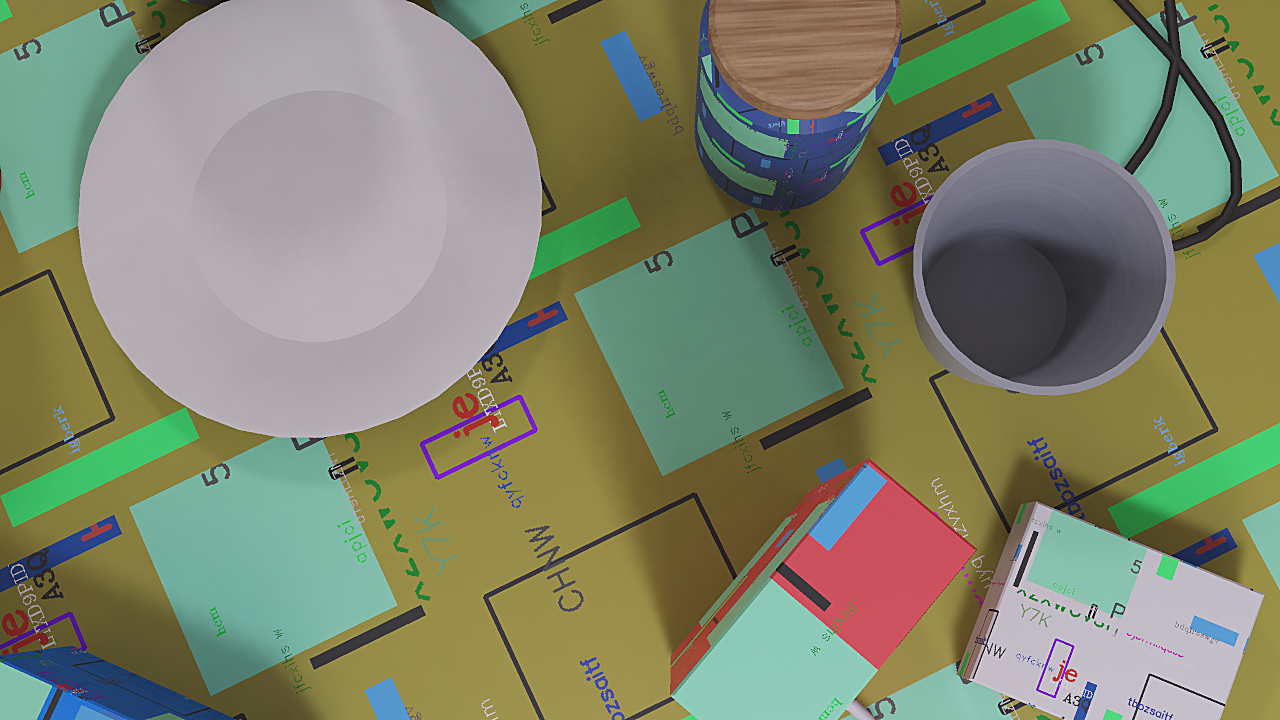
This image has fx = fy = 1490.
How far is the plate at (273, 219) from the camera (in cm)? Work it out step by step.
Actual size: about 18.2 cm
Edge pixels: (78, 219), (540, 219)
Size in the image = 540 - 78 = 462 px
Depth = focal length * actual size / size in the image = 1490 * 18.2 / 462 = 58.7 cm
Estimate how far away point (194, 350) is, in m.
0.586
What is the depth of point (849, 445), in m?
0.588
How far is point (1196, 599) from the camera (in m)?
0.551
